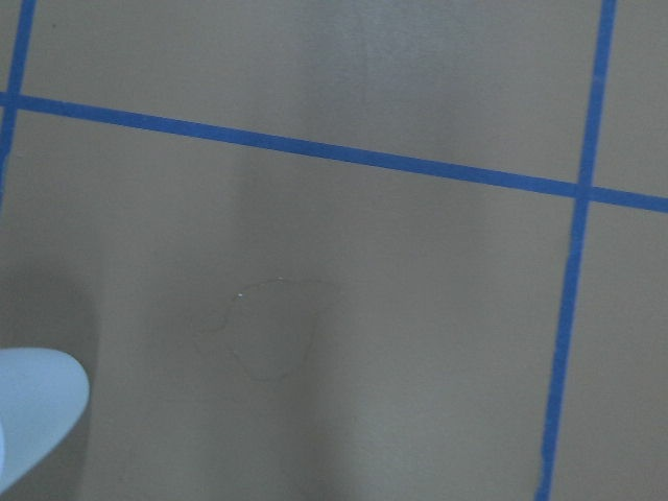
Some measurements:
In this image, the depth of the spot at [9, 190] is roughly 0.335 metres.
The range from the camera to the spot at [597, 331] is 0.319 metres.
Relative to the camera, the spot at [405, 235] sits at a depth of 0.325 metres.
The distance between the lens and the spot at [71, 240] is 0.332 metres.
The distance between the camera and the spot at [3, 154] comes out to 0.336 metres.
